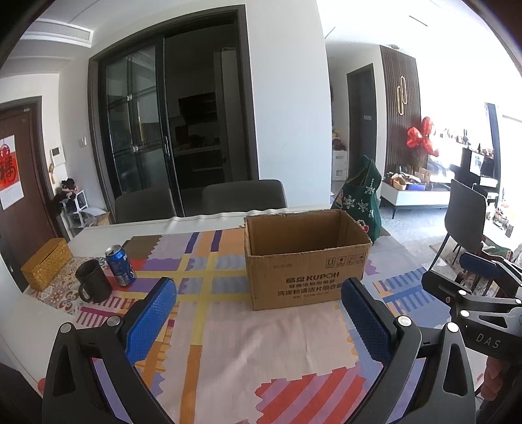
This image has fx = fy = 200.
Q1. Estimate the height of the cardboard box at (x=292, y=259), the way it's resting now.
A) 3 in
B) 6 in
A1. B) 6 in

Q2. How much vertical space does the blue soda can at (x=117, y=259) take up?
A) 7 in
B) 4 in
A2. B) 4 in

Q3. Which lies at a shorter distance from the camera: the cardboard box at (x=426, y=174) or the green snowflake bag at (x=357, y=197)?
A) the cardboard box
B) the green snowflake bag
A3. B) the green snowflake bag

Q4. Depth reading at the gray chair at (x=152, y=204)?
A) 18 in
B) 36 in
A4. B) 36 in

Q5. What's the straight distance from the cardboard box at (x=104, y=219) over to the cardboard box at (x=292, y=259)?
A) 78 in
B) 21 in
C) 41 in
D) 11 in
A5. A) 78 in

